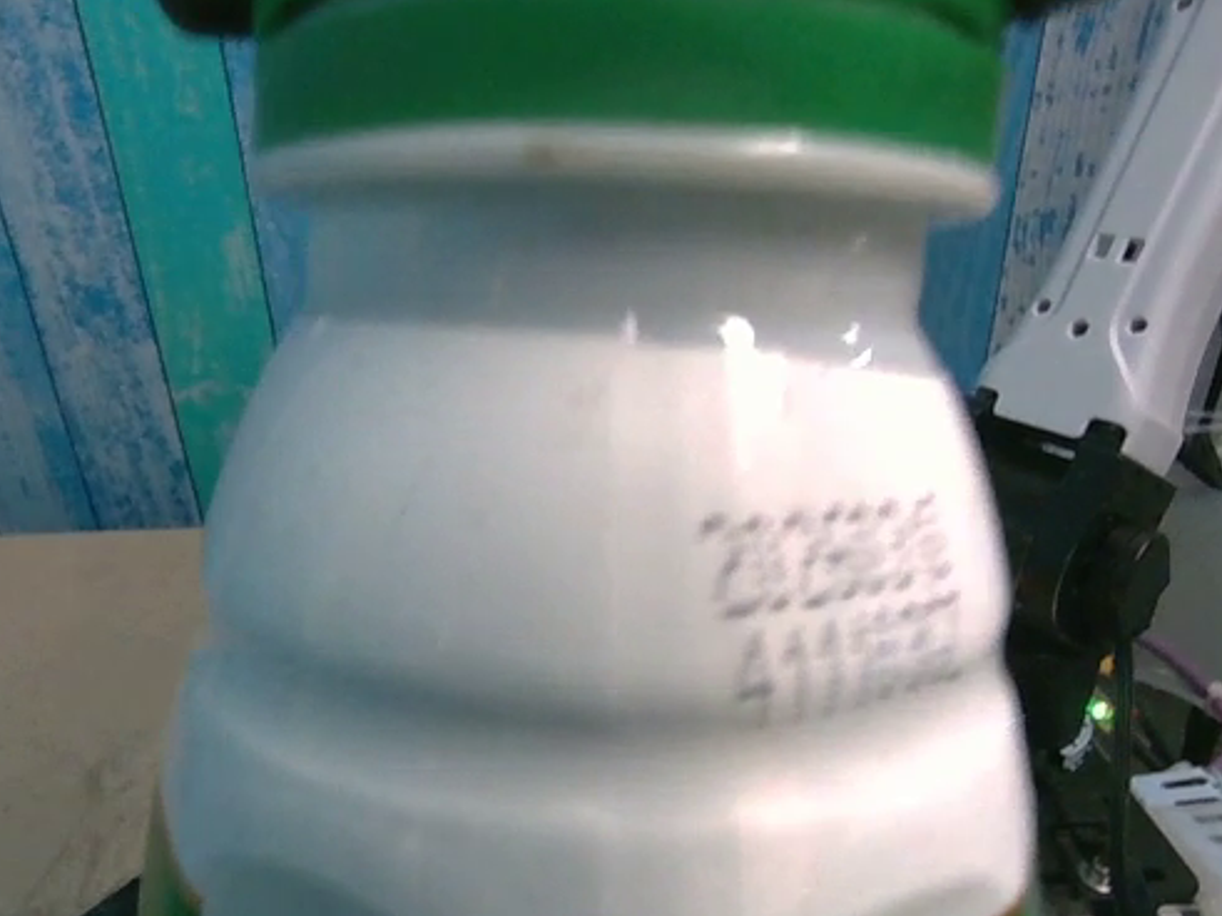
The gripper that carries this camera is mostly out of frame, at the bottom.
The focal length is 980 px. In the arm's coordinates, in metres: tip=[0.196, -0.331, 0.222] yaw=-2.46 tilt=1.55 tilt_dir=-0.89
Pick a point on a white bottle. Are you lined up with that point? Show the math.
White bottle: pixel (596, 807)
Where the gripper would land if it went straight down: (548, 908)
Gap right in the picture ≈ 0.005 m
Gap up in the picture ≈ -0.025 m, ignoring height (the point only appears above the landing spot because of the viewpoint)
Picture right, in the arm's axes = (cos(yaw), sin(yaw)) = (cos(-2.46), sin(-2.46)) = (-0.777, -0.630)
Picture up, in the arm's axes = (-sin(yaw), cos(yaw)) = (0.630, -0.777)
Move = gap right * picture right + gap up * picture up = 0.005 * (-0.777, -0.630) + (-0.025) * (0.630, -0.777) = (-0.020, 0.016) m
New position = tip + move = (0.196, -0.331) + (-0.020, 0.016) = (0.176, -0.315) m
Length of the move = sqrt((-0.020)^2 + 0.016^2) = 0.026 m
Lined up (within 0.02 m)? 0.026 >= 0.02, so no
